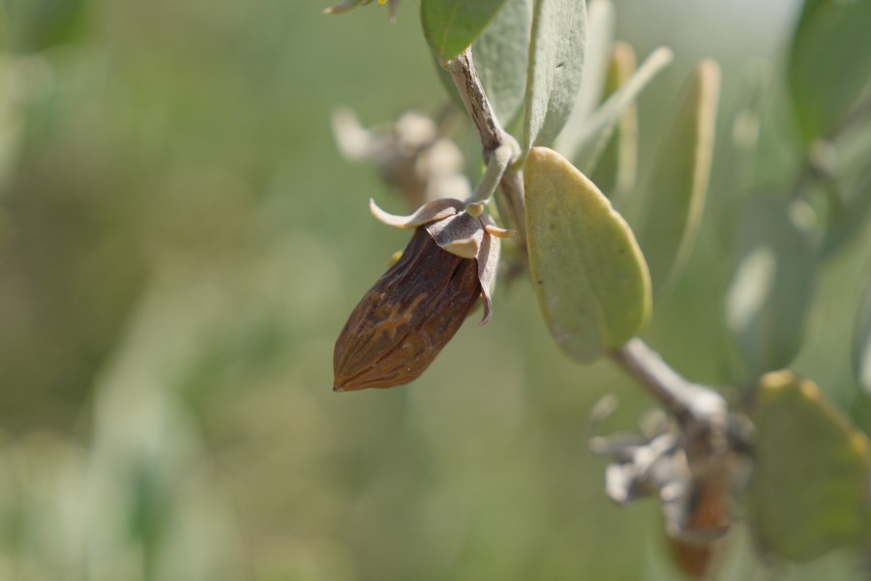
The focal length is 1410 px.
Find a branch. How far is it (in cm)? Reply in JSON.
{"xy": [633, 352], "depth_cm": 14.3}
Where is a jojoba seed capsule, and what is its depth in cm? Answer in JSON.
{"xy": [406, 318], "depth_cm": 11.3}
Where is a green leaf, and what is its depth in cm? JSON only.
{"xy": [681, 178], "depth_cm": 14.0}
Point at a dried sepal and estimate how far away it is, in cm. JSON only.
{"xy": [419, 215], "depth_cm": 11.3}
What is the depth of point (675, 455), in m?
0.150
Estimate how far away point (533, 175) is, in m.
0.111
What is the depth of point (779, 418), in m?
0.143
